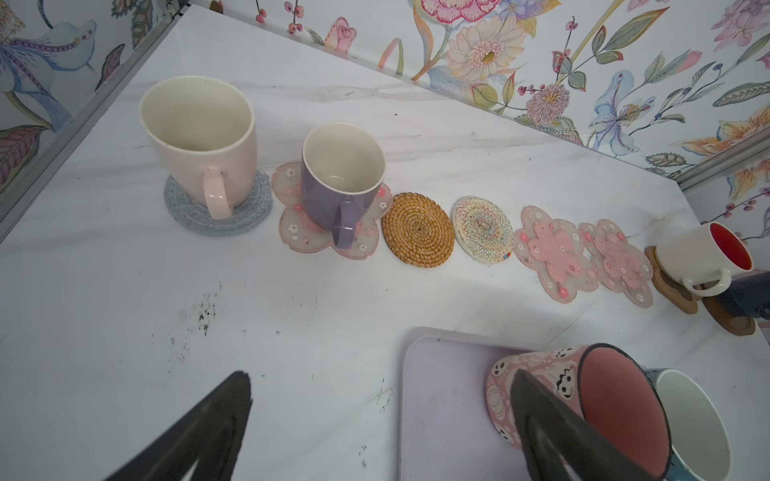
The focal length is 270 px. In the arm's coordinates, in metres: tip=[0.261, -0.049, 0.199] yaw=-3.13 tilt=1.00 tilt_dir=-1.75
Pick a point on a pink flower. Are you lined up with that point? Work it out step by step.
Pink flower: pixel (292, 224)
Where the gripper would land if lowered straight down: (320, 394)
Error right in the picture ≈ -0.050 m
Error up in the picture ≈ 0.165 m
Picture right, in the arm's axes = (cos(yaw), sin(yaw)) = (cos(-3.13), sin(-3.13)) = (-1.000, -0.012)
Picture up, in the arm's axes = (-sin(yaw), cos(yaw)) = (0.012, -1.000)
Move = error right × picture right + error up × picture up = -0.050 × (-1.000, -0.012) + 0.165 × (0.012, -1.000) = (0.052, -0.164) m
New position = tip + move = (0.261, -0.049) + (0.052, -0.164) = (0.313, -0.213) m
Distance to move = √(0.052² + (-0.164)²) = 0.172 m
Lined up (within 0.02 m)? 0.172 ≥ 0.02, so no
